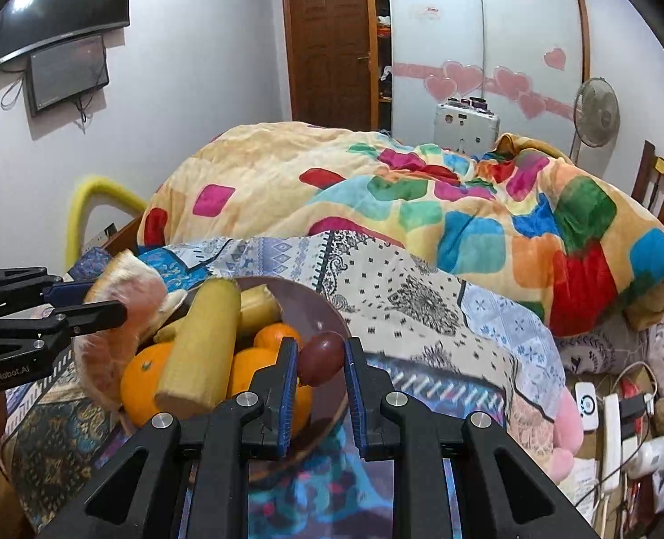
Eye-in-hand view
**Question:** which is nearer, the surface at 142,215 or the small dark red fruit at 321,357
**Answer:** the small dark red fruit at 321,357

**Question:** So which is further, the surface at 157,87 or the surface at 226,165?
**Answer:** the surface at 157,87

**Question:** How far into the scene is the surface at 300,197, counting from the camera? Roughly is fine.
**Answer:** 504mm

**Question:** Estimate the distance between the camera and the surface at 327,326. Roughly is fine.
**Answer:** 221mm

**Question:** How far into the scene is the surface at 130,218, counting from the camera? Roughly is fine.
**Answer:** 1156mm

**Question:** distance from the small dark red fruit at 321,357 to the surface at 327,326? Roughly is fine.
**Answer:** 109mm

